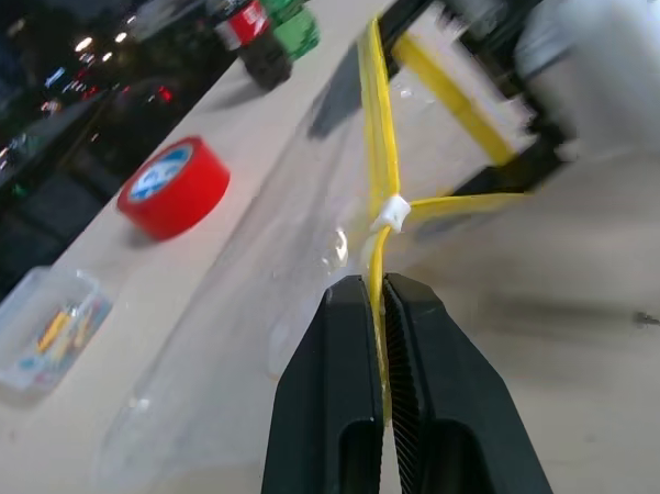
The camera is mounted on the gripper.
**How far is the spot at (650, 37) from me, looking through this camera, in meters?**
0.088 m from the camera.

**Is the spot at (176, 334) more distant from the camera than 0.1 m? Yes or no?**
Yes.

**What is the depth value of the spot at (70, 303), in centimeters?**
I'd estimate 39.3 cm.

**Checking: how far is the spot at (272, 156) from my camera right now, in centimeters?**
It's about 41.4 cm away.

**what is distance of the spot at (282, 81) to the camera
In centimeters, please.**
Roughly 53.2 cm from the viewpoint.

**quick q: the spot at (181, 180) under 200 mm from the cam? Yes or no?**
No.

